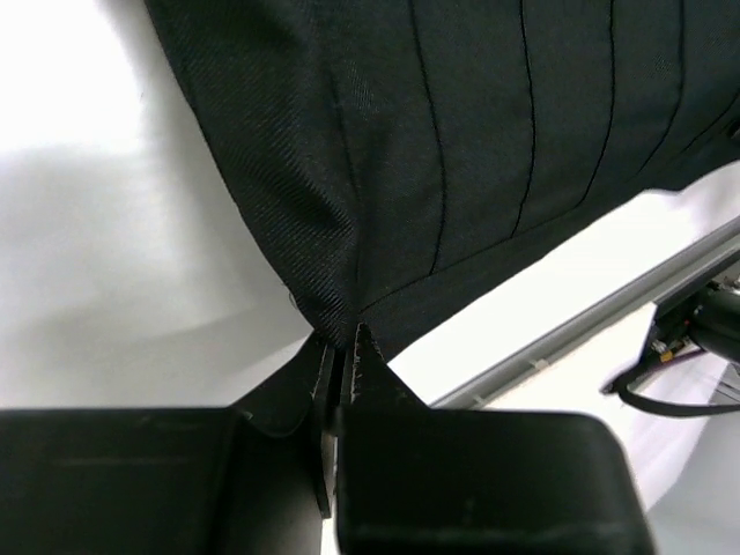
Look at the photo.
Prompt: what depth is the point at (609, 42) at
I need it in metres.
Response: 0.205 m

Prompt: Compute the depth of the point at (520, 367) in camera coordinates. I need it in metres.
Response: 0.313 m

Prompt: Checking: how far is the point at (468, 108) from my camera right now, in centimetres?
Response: 17.3 cm

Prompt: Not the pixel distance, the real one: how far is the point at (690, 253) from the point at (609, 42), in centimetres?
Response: 29.6 cm

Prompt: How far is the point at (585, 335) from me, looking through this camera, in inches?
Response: 13.7 in

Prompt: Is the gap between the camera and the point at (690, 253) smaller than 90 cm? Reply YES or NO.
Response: YES

